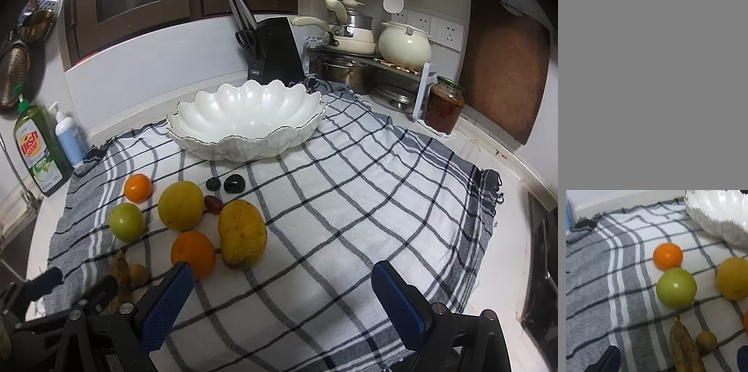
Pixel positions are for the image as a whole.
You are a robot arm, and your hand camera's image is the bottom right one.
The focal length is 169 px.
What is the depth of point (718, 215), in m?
0.39
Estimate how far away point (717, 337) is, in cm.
19.0
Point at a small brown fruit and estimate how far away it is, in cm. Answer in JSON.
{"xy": [706, 341], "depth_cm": 16.9}
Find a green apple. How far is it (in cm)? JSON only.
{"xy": [676, 288], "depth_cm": 18.5}
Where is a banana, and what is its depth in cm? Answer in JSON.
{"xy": [690, 365], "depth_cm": 14.3}
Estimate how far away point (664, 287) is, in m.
0.19
